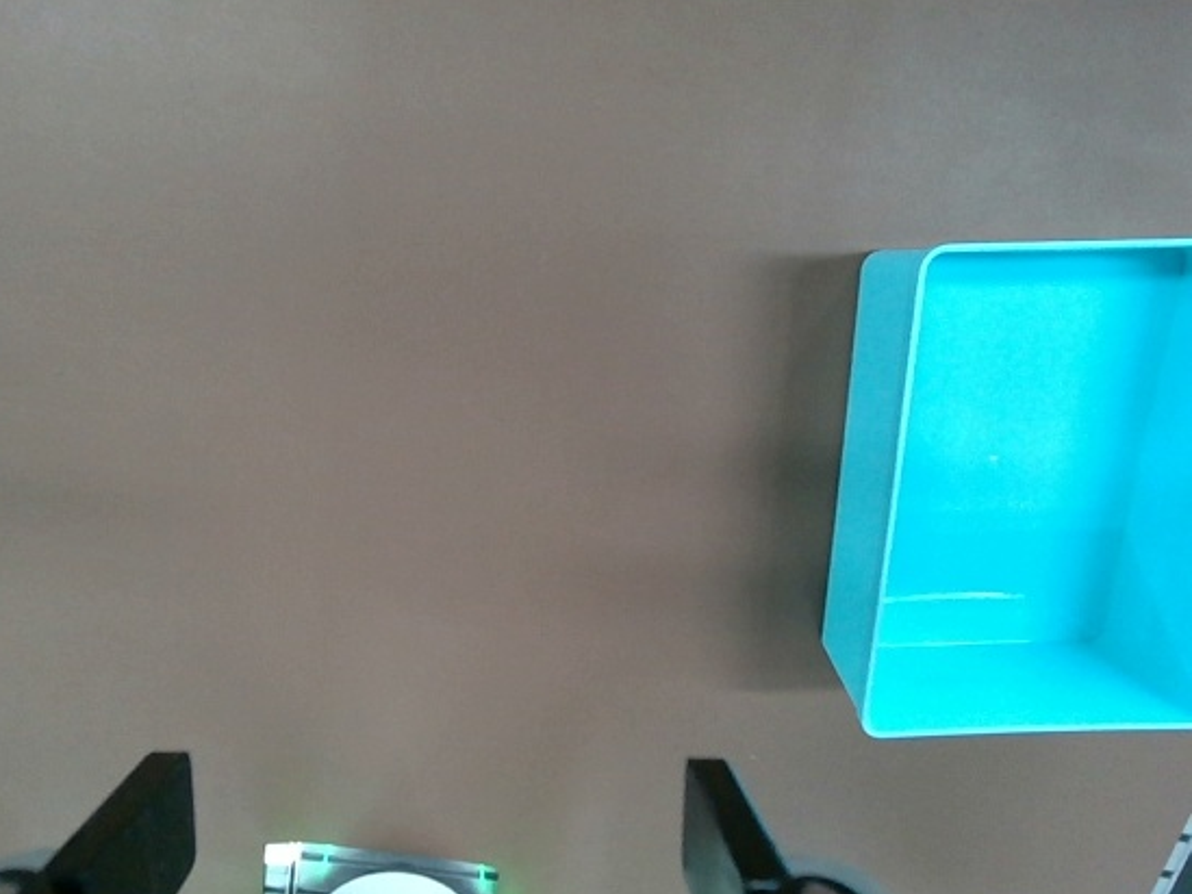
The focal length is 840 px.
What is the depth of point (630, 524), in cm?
62.0
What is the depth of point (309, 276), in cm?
56.2
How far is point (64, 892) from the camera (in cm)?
11.2
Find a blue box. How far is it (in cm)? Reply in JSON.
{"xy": [865, 513], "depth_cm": 55.6}
